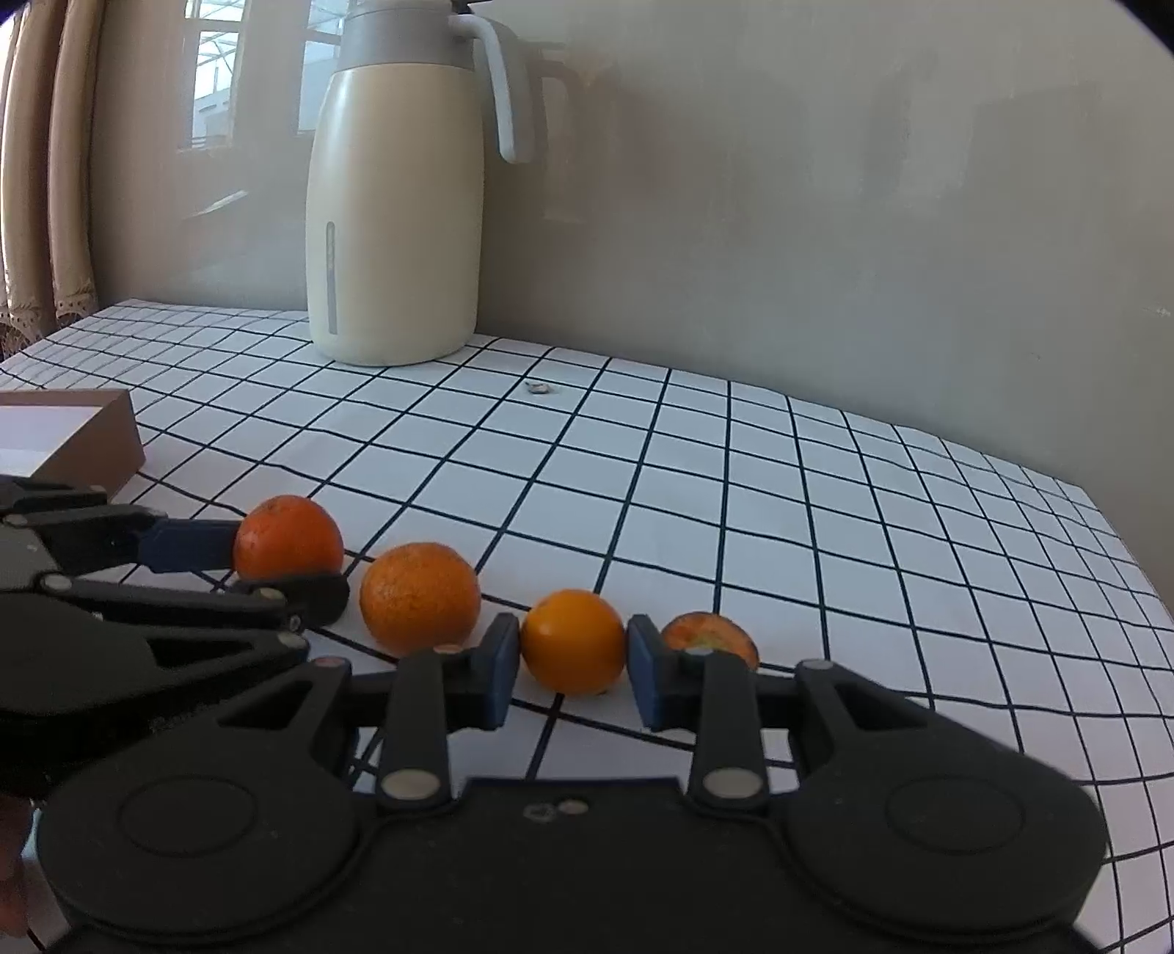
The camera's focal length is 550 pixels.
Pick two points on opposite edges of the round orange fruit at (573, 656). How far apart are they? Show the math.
Physical size ≈ 3.0 cm
Edges: (573, 589), (573, 694)
Apparent size = 694 - 589 = 105 px
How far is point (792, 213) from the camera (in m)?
0.35
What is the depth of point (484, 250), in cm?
42.0
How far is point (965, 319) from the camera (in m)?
0.34
